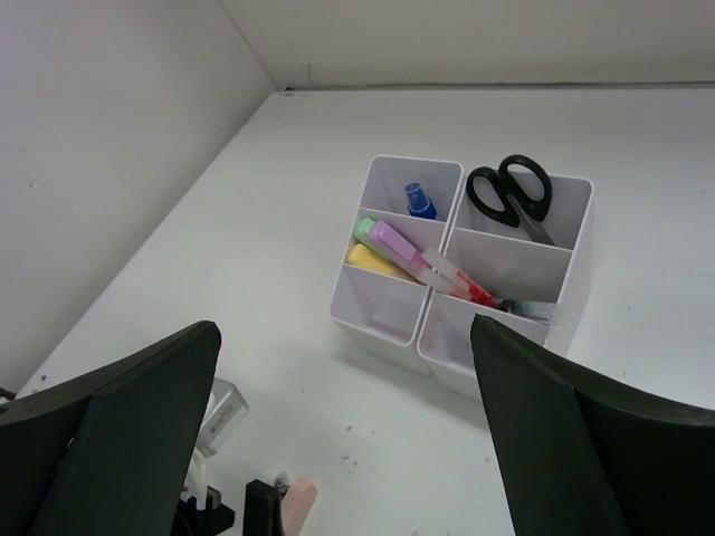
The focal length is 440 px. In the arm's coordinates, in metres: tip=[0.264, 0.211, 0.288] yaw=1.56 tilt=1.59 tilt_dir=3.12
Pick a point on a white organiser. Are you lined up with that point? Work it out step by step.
White organiser: at (378, 307)
Going straight down, the gripper lands at: (491, 505)
Offset right in the image ≈ -0.071 m
Offset up in the image ≈ 0.181 m
Image right, in the arm's axes = (cos(yaw), sin(yaw)) = (cos(1.56), sin(1.56)) = (0.011, 1.000)
Image up, in the arm's axes = (-sin(yaw), cos(yaw)) = (-1.000, 0.011)
Move = offset right · image right + offset up · image up = -0.071 · (0.011, 1.000) + 0.181 · (-1.000, 0.011) = (-0.182, -0.069) m
Goal = tip + move = (0.264, 0.211) + (-0.182, -0.069) = (0.082, 0.142) m
Length of the move = √((-0.182)² + (-0.069)²) = 0.195 m
Lined up (within 0.02 m)? 0.195 ≥ 0.02, so no
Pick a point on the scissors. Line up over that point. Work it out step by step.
Scissors: at (525, 212)
Going straight down, the gripper lands at: (491, 505)
Offset right in the image ≈ 0.083 m
Offset up in the image ≈ 0.175 m
Image right, in the arm's axes = (cos(yaw), sin(yaw)) = (cos(1.56), sin(1.56)) = (0.011, 1.000)
Image up, in the arm's axes = (-sin(yaw), cos(yaw)) = (-1.000, 0.011)
Move = offset right · image right + offset up · image up = 0.083 · (0.011, 1.000) + 0.175 · (-1.000, 0.011) = (-0.174, 0.085) m
Goal = tip + move = (0.264, 0.211) + (-0.174, 0.085) = (0.090, 0.296) m
Length of the move = √((-0.174)² + 0.085²) = 0.194 m
Lined up already (within 0.02 m)? 0.194 ≥ 0.02, so no
